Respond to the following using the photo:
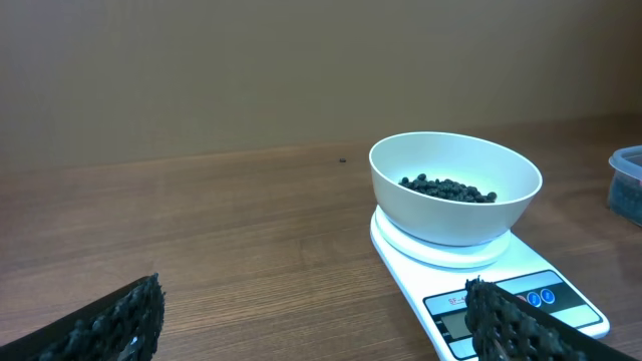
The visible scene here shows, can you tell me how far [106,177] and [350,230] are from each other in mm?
398

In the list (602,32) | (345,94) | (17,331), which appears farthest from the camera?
(602,32)

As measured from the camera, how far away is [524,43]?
63.8cm

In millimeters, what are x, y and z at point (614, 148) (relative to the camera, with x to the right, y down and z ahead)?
(563, -62, 619)

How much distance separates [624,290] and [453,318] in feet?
0.647

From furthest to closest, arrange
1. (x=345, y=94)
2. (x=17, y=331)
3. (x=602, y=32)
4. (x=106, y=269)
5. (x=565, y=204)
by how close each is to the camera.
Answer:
1. (x=602, y=32)
2. (x=345, y=94)
3. (x=565, y=204)
4. (x=106, y=269)
5. (x=17, y=331)

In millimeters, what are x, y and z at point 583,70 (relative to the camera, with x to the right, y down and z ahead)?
(572, -241, 703)

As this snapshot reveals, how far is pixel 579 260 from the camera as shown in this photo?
1.161ft

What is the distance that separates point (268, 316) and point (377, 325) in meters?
0.097

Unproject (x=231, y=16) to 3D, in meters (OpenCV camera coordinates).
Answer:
(-0.139, -0.254, 0.499)

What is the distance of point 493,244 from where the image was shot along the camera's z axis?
0.311 metres

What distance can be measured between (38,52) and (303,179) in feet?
1.392

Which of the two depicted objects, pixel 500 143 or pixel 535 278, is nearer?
pixel 535 278

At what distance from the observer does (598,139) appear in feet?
2.147

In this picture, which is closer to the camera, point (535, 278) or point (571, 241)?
point (535, 278)

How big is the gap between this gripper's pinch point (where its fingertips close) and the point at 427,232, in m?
0.225

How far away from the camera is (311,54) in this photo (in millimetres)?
554

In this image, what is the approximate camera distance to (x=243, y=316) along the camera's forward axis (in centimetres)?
29.0

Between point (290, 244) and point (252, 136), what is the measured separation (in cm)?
28.8

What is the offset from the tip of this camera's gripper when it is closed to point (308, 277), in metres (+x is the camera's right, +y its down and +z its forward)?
(-0.012, 0.064, 0.236)

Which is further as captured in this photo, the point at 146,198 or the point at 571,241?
the point at 146,198

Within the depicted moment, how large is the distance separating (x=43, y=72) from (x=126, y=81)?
4.33 inches

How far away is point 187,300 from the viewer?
30.5 cm

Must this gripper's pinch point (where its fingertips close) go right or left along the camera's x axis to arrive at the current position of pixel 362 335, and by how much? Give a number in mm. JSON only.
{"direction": "right", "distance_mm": 36}

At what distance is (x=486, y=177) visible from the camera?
1.231 feet

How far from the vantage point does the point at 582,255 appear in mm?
360

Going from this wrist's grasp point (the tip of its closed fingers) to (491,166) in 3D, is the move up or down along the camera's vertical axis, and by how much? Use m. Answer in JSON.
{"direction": "up", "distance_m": 0.050}
